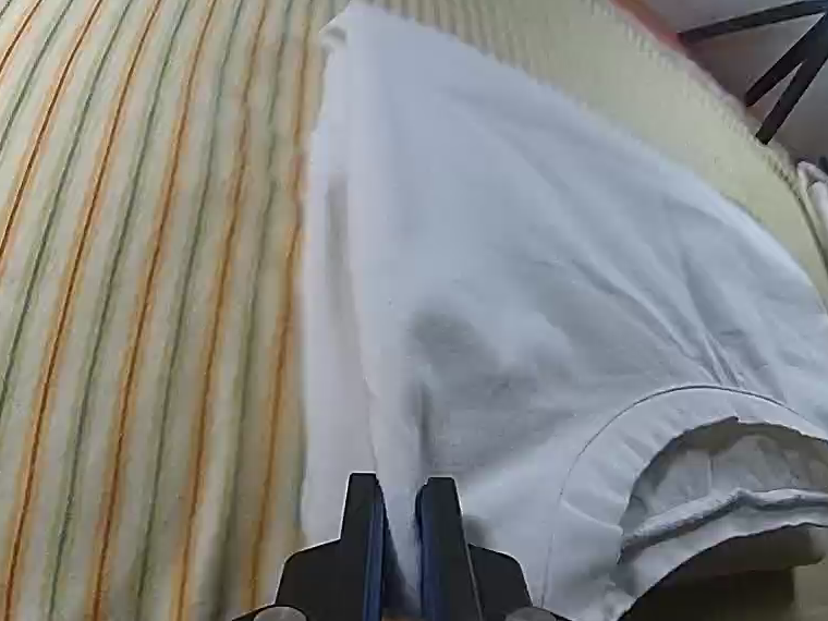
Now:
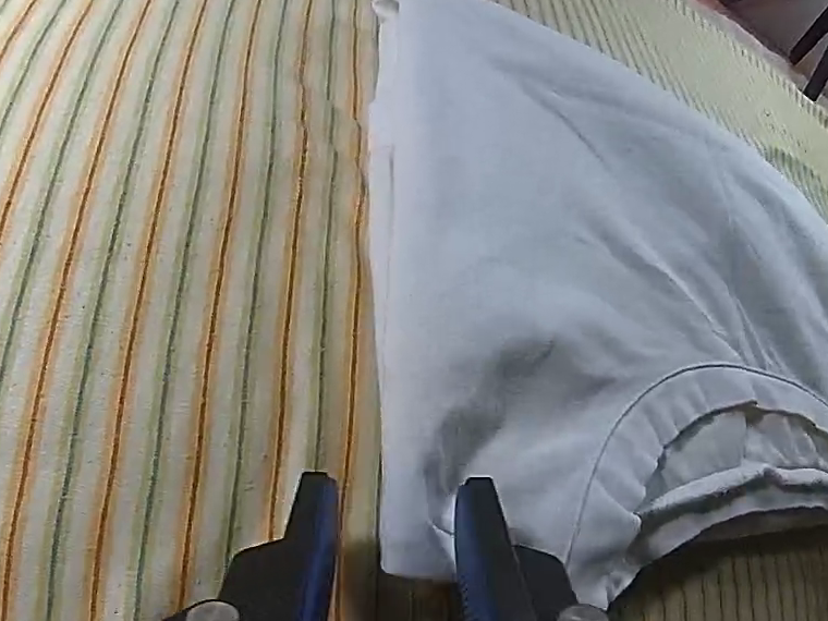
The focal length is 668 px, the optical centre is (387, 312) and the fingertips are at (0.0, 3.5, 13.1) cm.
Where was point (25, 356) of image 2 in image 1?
out of view
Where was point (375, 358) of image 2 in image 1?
[302, 397]
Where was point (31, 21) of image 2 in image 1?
out of view
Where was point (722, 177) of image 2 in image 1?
[680, 209]
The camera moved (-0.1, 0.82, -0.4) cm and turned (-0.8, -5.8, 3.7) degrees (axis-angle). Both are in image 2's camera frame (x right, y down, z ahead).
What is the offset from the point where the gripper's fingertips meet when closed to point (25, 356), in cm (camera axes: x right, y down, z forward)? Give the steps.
In image 1: out of view, so can't triangulate
Depth by eye ≈ 12.7 cm
Right of the camera ≈ -7.7 cm
Down from the camera ≈ 0.9 cm
From the fingertips = (right, down, depth) − fingertips = (-7.7, 0.9, 12.7) − (0.0, 3.5, 13.1) = (-7.7, -2.6, -0.4) cm
Would closing now pinch that exact spot? no
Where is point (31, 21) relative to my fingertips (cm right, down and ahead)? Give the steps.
In image 1: out of view, so can't triangulate
Depth by eye ≈ 16.8 cm
Right of the camera ≈ -10.9 cm
Down from the camera ≈ -8.9 cm
From the fingertips = (right, down, depth) − fingertips = (-10.9, -8.9, 16.8) − (0.0, 3.5, 13.1) = (-10.9, -12.4, 3.7) cm
Would closing now pinch that exact spot? no
